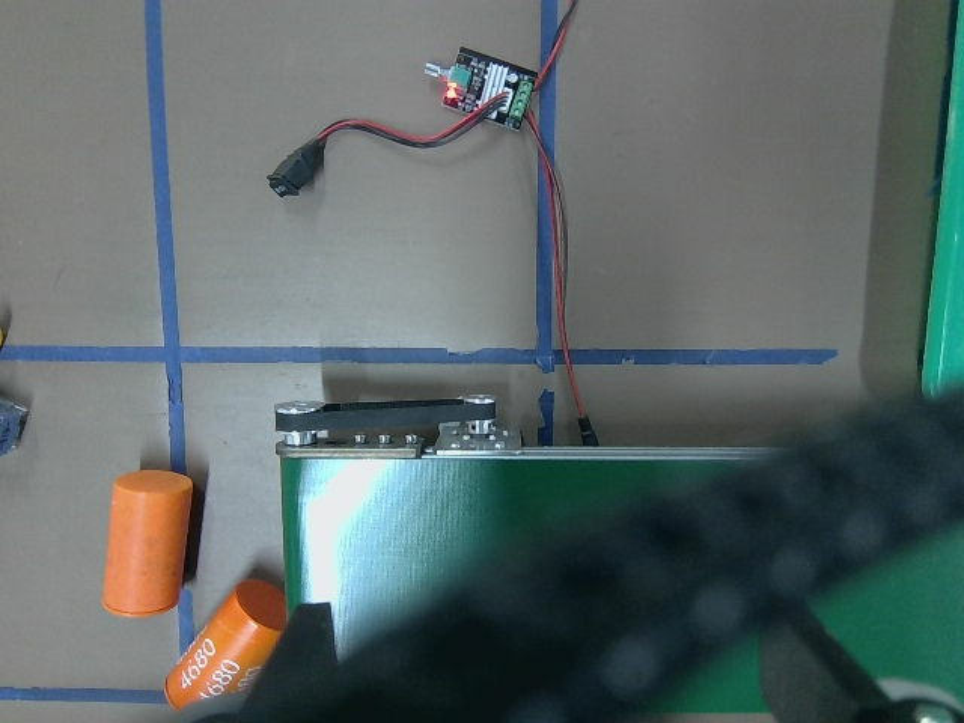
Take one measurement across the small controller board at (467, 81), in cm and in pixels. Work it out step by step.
True span: about 6.7 cm
Edge pixels: (426, 67), (529, 102)
Span in pixels = sqrt((529 - 426)^2 + (102 - 67)^2) = 109 px
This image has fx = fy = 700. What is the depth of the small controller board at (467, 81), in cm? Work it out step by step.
Depth = focal length * true span / span in pixels = 700 * 6.7 / 109 = 43.0 cm
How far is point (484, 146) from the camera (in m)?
0.434
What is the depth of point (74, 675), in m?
0.487
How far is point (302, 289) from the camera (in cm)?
44.7
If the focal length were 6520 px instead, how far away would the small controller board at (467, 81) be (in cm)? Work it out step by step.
Depth = focal length * true span / span in pixels = 6520 * 6.7 / 109 = 400.8 cm
